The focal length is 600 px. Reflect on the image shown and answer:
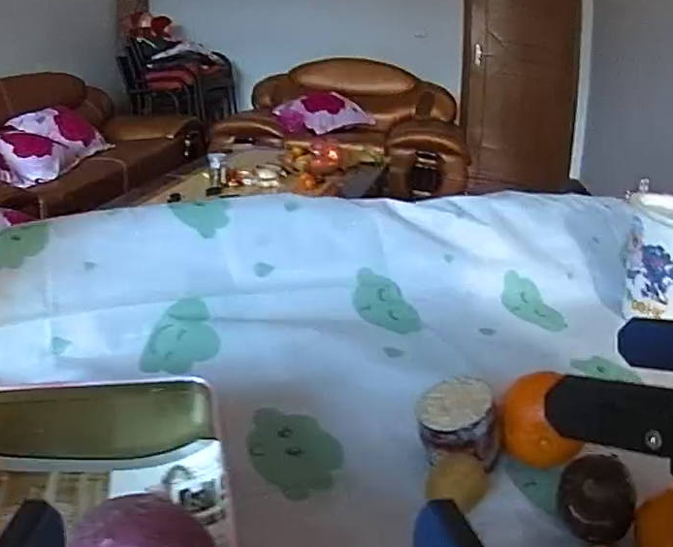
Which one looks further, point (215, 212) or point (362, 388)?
point (215, 212)

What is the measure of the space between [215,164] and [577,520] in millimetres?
1862

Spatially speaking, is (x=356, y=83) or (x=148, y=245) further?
(x=356, y=83)

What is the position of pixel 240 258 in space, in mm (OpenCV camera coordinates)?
(-66, -11, 409)

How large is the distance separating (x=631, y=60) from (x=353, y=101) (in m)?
1.809

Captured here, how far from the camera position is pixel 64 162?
8.206 feet

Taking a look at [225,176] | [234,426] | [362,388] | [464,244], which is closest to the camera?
[234,426]

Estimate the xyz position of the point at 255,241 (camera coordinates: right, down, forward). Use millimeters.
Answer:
(-57, -23, 418)

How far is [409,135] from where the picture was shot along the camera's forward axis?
3383 millimetres

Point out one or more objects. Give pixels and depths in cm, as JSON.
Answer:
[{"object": "tin", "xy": [50, 415], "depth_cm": 23.2}]

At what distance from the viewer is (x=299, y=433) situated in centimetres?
28.6

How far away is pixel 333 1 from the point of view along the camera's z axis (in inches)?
157.77

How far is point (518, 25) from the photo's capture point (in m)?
3.916

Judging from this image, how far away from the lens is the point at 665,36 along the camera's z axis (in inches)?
105.21

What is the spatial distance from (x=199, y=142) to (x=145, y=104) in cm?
66.7

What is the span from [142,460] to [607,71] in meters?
4.120

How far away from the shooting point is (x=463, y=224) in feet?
1.548

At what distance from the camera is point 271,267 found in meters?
0.414
